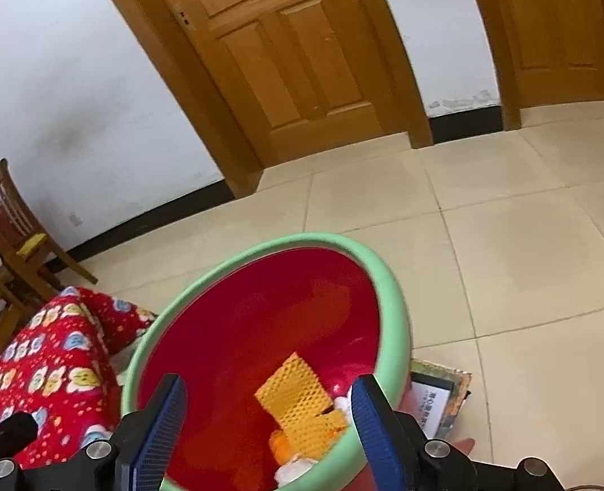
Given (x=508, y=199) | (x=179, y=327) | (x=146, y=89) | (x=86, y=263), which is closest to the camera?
(x=179, y=327)

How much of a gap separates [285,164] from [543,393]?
158.1cm

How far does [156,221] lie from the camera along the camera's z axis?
188.5cm

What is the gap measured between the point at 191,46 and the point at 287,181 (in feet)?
2.731

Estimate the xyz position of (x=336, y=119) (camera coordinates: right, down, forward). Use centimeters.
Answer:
(17.5, -62.0, 163.6)

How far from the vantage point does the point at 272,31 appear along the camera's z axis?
1379mm

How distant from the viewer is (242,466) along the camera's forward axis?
0.336 meters

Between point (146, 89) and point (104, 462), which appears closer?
point (104, 462)

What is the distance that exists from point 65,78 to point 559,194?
214.5 cm

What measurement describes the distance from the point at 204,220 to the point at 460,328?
52.59 inches

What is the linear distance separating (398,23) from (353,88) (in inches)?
17.43

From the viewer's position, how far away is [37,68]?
124.1cm

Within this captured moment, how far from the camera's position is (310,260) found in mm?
318

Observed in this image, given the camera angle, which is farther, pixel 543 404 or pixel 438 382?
pixel 543 404

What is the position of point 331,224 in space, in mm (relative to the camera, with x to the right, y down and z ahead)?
(107, -79, 1274)

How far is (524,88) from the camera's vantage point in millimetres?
1311

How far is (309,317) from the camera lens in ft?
1.260

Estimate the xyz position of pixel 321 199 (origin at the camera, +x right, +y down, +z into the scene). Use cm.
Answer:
(7.9, -19.0, 142.6)

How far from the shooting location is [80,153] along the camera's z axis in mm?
1601

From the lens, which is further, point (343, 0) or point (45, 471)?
point (343, 0)

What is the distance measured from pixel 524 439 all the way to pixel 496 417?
7.9 centimetres

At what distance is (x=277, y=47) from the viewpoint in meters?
1.432

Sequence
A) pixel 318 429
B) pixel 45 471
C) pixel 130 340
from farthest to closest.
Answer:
pixel 130 340 > pixel 318 429 > pixel 45 471
